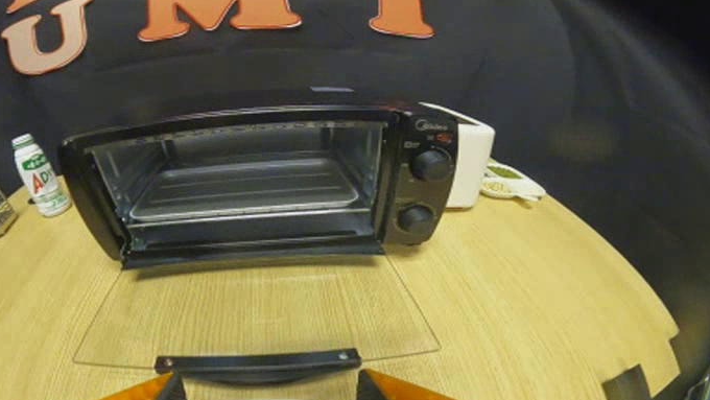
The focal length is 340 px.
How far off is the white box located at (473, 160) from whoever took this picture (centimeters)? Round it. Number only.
46

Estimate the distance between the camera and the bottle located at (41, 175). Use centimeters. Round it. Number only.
42

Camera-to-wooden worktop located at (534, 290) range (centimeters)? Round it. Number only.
35

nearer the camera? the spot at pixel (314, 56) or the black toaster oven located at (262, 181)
black toaster oven located at (262, 181)

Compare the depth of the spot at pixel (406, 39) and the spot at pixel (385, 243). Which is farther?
spot at pixel (406, 39)

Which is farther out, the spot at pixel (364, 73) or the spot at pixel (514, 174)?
spot at pixel (364, 73)

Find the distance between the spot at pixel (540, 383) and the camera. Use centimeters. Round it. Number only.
23

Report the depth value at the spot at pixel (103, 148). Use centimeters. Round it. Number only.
24

